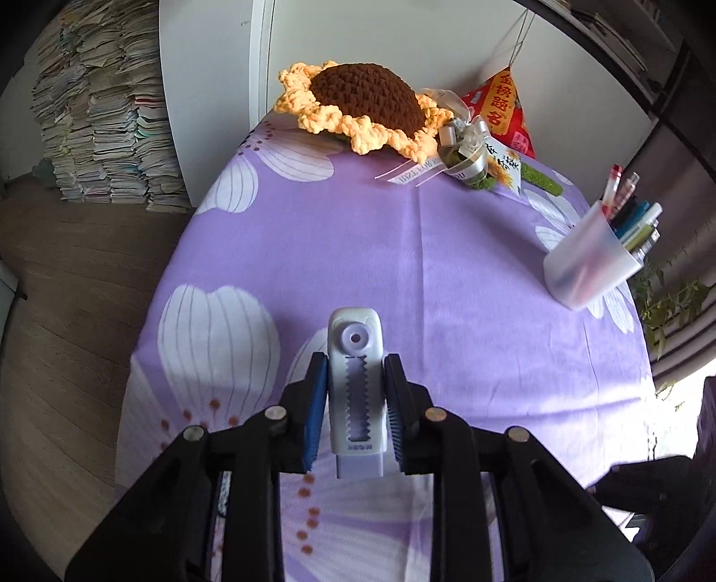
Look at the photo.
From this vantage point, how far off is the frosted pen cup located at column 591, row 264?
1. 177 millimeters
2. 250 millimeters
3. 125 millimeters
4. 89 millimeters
1
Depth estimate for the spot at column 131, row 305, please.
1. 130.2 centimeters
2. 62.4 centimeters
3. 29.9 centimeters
2
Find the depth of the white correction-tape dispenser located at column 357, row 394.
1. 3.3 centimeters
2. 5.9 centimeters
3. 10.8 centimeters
3
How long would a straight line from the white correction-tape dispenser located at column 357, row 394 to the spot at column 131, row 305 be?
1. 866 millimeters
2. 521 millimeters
1
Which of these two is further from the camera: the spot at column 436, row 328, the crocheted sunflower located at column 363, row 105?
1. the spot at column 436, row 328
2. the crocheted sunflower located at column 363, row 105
2
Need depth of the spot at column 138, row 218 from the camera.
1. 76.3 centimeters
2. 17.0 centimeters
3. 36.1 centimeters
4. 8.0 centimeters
1
